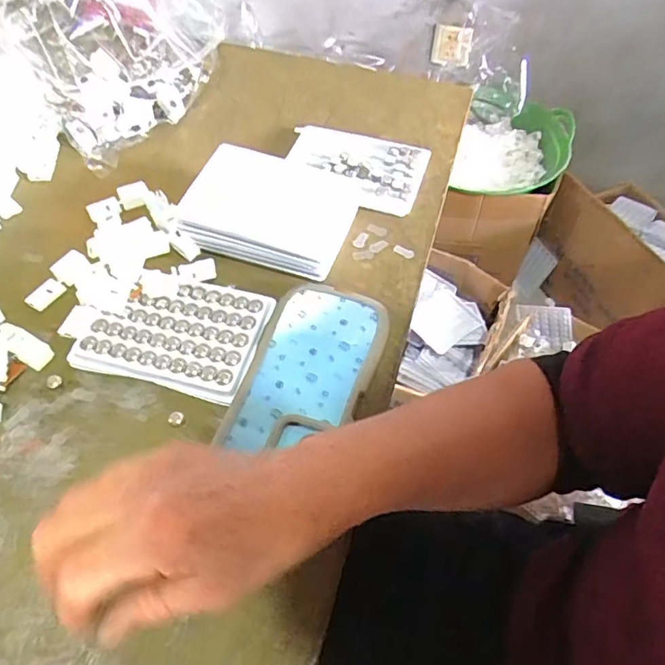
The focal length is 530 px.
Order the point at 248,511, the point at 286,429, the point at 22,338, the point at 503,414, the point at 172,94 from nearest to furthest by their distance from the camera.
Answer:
the point at 248,511 < the point at 503,414 < the point at 286,429 < the point at 22,338 < the point at 172,94

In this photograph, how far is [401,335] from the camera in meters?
0.407

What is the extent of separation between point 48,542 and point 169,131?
1.438 feet

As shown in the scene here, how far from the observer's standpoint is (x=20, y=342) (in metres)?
0.388

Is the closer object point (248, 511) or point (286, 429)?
point (248, 511)

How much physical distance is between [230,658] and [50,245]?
0.358 m

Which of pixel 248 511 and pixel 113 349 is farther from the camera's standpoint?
pixel 113 349

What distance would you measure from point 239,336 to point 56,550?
0.192 m

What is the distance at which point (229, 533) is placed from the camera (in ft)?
0.731

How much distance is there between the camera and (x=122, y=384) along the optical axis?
0.377m

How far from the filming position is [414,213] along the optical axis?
0.482m

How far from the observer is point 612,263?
1015 millimetres

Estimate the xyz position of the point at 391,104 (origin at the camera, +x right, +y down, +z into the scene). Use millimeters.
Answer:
(63, -244, 570)

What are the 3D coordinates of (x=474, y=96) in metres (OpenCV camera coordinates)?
(0.323, -0.536, 1.207)

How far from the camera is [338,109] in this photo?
589mm

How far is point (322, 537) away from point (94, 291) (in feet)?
0.914

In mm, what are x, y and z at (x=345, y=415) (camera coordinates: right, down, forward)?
(9, 56, 356)

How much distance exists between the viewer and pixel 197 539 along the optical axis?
0.217 metres

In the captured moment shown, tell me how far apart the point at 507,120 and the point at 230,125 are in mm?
844

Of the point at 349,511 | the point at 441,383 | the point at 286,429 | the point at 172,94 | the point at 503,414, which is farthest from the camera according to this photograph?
the point at 441,383

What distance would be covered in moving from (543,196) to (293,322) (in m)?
0.853

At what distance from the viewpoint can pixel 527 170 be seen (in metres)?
1.159

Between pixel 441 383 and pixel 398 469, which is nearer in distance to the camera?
pixel 398 469
